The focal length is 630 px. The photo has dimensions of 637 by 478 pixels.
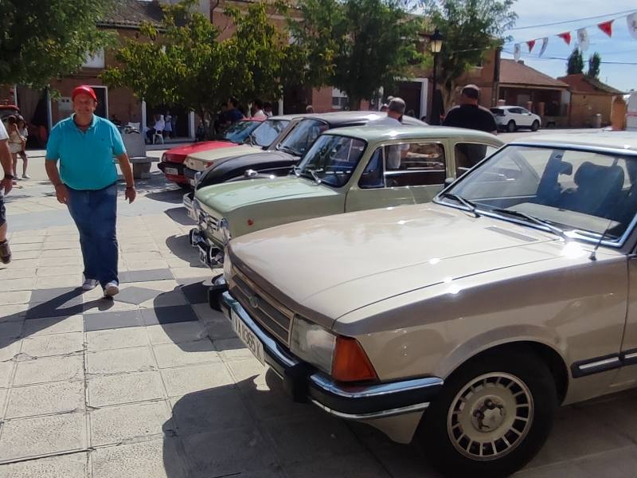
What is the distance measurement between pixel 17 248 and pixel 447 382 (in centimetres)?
637

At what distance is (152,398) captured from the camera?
3792 mm

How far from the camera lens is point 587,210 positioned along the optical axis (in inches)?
139

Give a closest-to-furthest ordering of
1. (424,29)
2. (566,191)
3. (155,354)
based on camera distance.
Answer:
(566,191), (155,354), (424,29)

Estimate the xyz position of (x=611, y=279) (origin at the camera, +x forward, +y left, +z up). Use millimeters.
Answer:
(3048, -1401, -193)

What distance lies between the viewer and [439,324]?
106 inches

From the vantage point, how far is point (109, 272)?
5556mm

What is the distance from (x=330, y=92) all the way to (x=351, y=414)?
32.2m

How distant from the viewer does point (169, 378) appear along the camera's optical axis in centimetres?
408

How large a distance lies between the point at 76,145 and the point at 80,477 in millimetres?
3086

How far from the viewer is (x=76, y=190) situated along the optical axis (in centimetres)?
531

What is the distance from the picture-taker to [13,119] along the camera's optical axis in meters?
13.4

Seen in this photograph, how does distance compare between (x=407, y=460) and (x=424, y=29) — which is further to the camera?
(x=424, y=29)

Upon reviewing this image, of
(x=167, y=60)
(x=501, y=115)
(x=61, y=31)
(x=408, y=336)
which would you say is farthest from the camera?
(x=501, y=115)

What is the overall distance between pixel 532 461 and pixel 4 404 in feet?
9.76

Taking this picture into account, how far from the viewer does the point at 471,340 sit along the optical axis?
2.75m

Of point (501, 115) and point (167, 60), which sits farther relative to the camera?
point (501, 115)

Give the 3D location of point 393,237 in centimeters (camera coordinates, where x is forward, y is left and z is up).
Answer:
(349, -42, 1)

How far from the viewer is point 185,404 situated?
373cm

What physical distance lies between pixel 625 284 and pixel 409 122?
7441mm

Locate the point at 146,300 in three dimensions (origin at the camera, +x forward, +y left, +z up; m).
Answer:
(5.64, 1.55, -0.56)

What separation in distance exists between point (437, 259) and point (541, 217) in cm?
92

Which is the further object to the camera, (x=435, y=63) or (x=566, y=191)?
(x=435, y=63)
